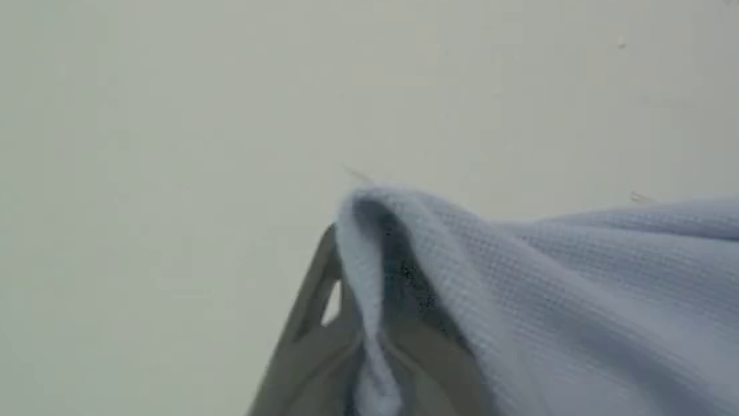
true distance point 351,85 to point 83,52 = 13.5 cm
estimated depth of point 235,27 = 31.9 cm
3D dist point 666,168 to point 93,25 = 29.1 cm
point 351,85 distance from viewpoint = 31.8 cm
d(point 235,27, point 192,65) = 2.9 cm
